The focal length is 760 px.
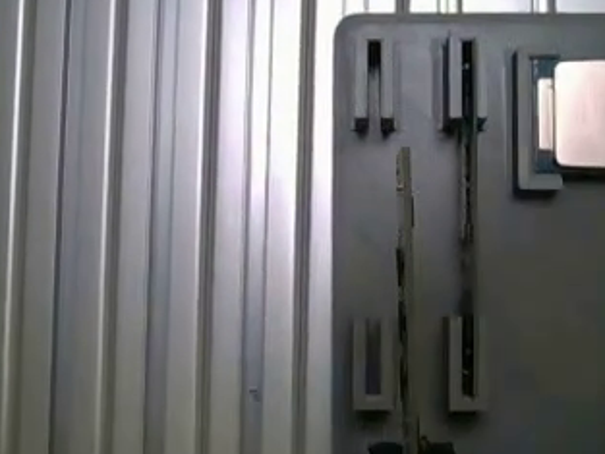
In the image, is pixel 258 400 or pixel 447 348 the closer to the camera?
pixel 447 348

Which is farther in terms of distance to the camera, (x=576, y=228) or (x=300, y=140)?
(x=300, y=140)

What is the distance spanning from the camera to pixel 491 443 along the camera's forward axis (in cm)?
29.3

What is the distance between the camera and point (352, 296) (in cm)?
30.5

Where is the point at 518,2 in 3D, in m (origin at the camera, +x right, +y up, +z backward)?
(0.091, 0.094, -0.316)

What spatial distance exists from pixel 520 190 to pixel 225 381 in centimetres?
14.3

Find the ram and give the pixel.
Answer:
[406, 298]

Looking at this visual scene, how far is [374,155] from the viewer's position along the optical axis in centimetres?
31.0

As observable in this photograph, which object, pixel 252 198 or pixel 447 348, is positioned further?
pixel 252 198

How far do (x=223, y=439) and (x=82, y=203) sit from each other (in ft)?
0.375

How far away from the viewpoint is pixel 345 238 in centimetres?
30.8

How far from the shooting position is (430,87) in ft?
1.015

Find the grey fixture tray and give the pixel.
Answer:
(582,317)

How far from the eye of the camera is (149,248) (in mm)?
321

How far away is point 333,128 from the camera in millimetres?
315

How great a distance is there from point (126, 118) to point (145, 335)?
91mm

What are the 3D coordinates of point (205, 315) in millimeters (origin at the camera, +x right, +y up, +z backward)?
(-40, -37, -317)

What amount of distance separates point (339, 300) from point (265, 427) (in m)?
0.061

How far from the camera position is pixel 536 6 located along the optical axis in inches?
12.49
